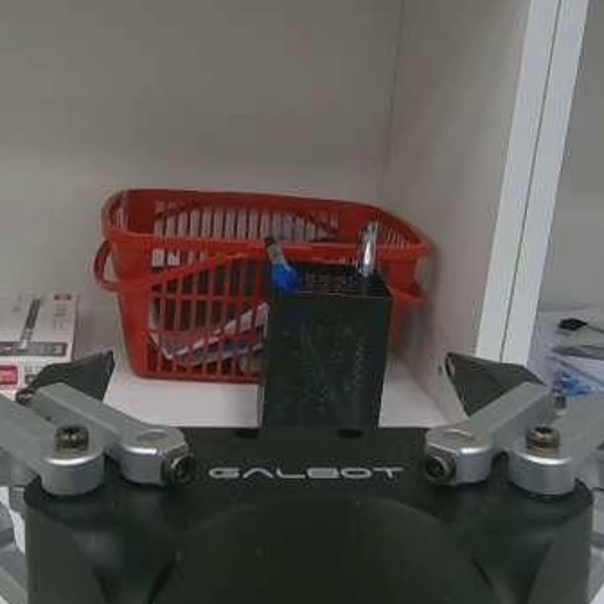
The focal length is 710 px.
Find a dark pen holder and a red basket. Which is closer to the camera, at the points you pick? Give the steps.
Dark pen holder: pixel (324, 351), depth ≈ 41.6 cm
Red basket: pixel (186, 248), depth ≈ 48.5 cm
Depths: 41.6 < 48.5
Closer to the camera: dark pen holder
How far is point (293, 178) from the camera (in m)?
0.674
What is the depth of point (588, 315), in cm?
70.0
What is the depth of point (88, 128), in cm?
64.1
